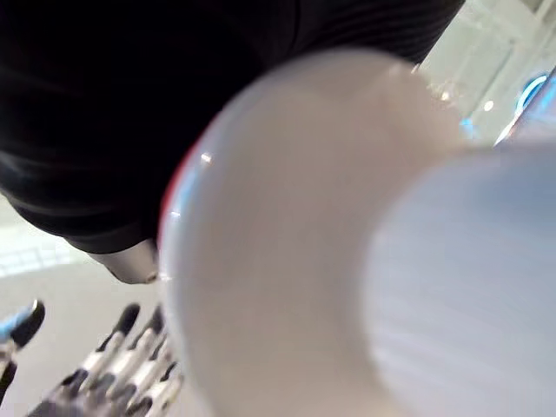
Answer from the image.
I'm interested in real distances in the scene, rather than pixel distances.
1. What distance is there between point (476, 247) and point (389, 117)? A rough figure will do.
It comes to 4 cm.
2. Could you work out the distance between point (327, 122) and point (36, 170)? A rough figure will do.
I get 9 cm.
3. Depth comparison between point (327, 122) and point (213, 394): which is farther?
That would be point (213, 394).
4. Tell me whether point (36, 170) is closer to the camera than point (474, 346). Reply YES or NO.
NO
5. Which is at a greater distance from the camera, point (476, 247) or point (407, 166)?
Farther: point (407, 166)
